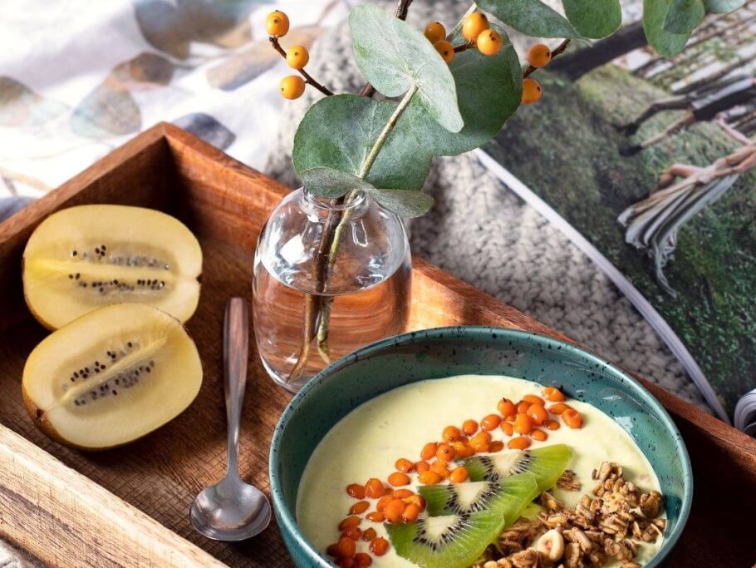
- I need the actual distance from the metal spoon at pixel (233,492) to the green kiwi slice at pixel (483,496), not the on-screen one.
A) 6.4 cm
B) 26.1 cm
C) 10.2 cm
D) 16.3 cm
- C
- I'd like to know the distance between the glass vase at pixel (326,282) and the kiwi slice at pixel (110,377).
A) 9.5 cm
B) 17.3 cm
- A
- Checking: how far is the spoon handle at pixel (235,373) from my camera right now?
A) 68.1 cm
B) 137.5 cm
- A
